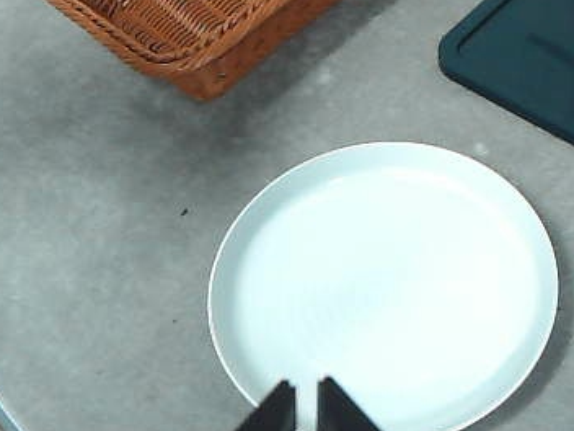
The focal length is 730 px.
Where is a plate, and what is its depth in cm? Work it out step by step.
Pixel: (384, 289)
Edges: (212, 270), (556, 313)
Size in pixels = √((556 - 212)² + (313 - 270)²) = 347 px
Physical size ≈ 18.6 cm
Depth = focal length · physical size / size in pixels = 730 · 18.6 / 347 = 39.1 cm
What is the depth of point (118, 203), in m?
0.49
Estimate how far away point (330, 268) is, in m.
0.42
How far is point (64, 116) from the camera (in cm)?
54.4
